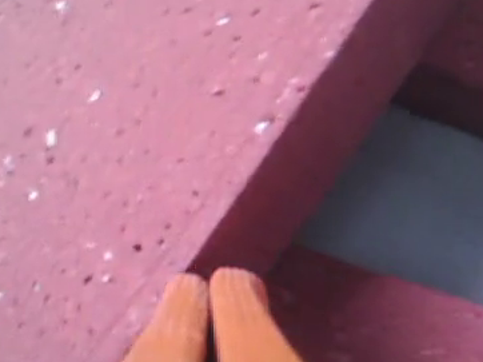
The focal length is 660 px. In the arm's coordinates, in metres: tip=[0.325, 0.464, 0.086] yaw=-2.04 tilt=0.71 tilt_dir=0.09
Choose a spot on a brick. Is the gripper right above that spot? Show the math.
Brick: pixel (130, 100)
Spot straight below the gripper: (294, 318)
Offset right in the picture ≈ -0.024 m
Offset up in the picture ≈ 0.046 m
Picture right, in the arm's axes = (cos(yaw), sin(yaw)) = (cos(-2.04), sin(-2.04)) = (-0.452, -0.892)
Picture up, in the arm's axes = (-sin(yaw), cos(yaw)) = (0.892, -0.452)
Move = offset right × picture right + offset up × picture up = -0.024 × (-0.452, -0.892) + 0.046 × (0.892, -0.452) = (0.052, 0.001) m
Target = tip + move = (0.325, 0.464) + (0.052, 0.001) = (0.377, 0.465) m
Distance to move = √(0.052² + 0.001²) = 0.052 m
Lined up (within 0.02 m)? 0.052 ≥ 0.02, so no
